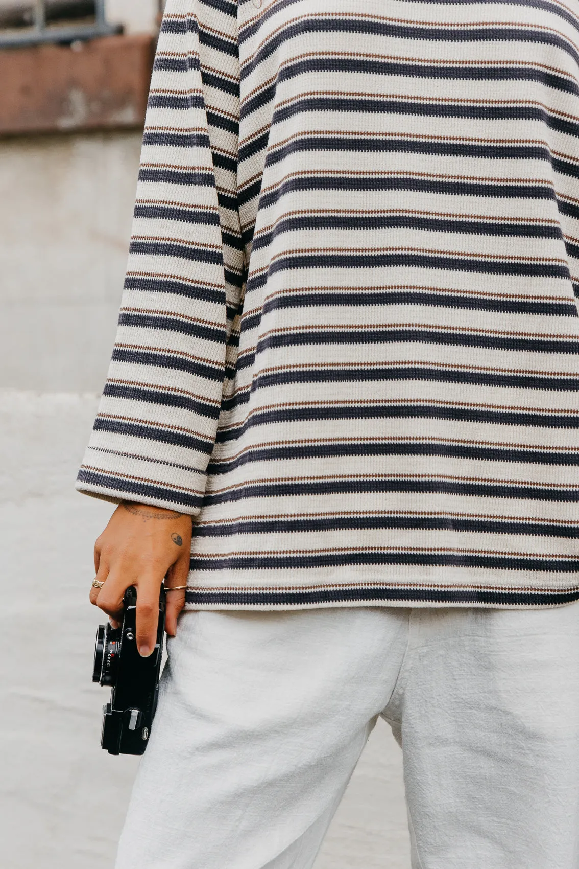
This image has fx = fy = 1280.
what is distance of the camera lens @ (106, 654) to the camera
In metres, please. 0.977m
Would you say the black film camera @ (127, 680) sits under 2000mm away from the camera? yes
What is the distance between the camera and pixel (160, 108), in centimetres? 99.9cm
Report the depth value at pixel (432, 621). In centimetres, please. 95.8cm
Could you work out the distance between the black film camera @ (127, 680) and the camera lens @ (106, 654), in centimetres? 2.6cm
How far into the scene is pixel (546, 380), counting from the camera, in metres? 0.961m
